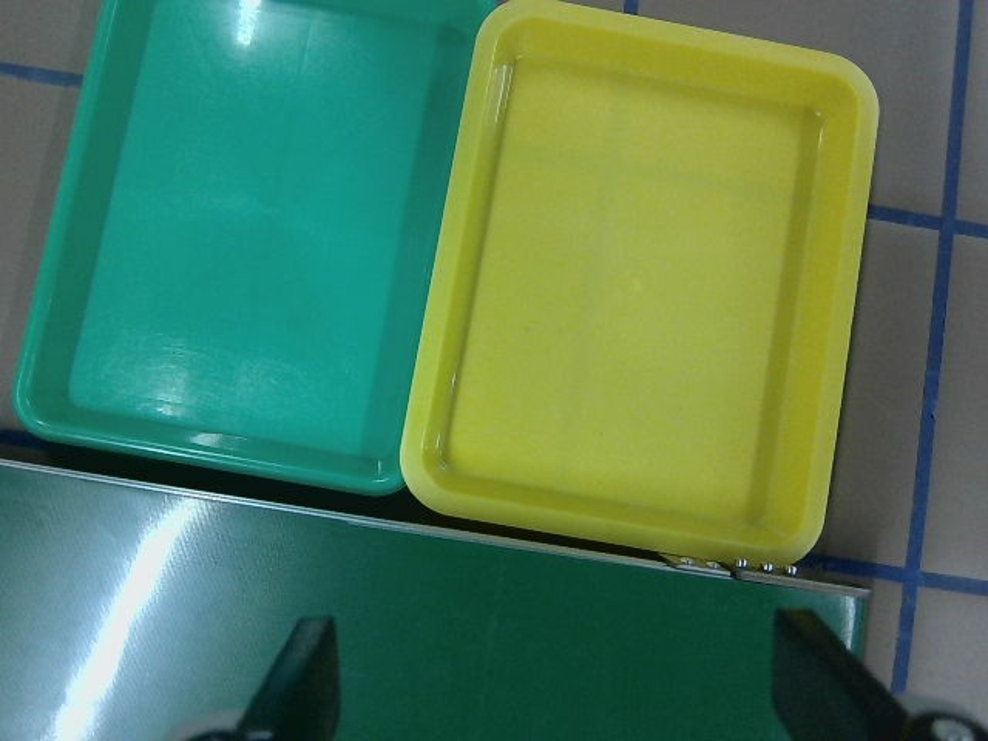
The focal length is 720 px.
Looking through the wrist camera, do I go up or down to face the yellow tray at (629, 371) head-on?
Camera frame says up.
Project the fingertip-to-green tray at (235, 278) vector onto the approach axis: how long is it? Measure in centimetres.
I'd say 31.4 cm.
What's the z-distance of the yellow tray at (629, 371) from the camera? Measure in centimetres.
Looks like 46.7 cm.
